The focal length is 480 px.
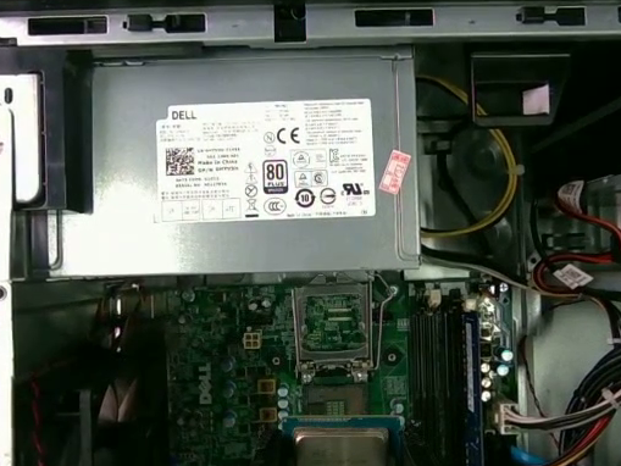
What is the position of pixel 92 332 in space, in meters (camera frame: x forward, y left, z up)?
(0.236, 0.108, -0.049)

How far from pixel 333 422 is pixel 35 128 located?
5.41 inches

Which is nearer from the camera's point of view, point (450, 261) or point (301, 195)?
point (301, 195)

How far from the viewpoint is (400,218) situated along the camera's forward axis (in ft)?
0.570

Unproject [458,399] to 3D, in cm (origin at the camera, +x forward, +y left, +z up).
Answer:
(30.2, -9.5, -10.7)

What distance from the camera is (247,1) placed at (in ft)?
0.549

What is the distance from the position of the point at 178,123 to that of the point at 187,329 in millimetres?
173

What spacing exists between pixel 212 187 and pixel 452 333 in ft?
0.652

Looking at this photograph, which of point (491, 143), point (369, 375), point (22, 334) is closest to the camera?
point (22, 334)

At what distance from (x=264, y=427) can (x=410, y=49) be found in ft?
0.786

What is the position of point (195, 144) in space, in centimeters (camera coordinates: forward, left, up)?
(17.5, 4.1, 3.2)

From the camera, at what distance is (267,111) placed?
17.6 cm

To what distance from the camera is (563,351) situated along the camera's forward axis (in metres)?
0.323

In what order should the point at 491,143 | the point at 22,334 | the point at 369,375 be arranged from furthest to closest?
the point at 491,143
the point at 369,375
the point at 22,334

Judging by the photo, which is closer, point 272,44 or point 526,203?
point 272,44

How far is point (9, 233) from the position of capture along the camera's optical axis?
0.521ft

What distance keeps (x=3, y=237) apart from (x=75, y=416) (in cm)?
6.8

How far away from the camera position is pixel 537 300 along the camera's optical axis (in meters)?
0.319

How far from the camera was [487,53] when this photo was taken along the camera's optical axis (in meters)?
0.177

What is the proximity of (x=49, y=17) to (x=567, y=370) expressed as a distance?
0.350m

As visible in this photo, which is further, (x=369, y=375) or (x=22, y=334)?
(x=369, y=375)

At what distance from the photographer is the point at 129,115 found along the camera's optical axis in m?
0.176

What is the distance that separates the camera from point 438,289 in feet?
0.973
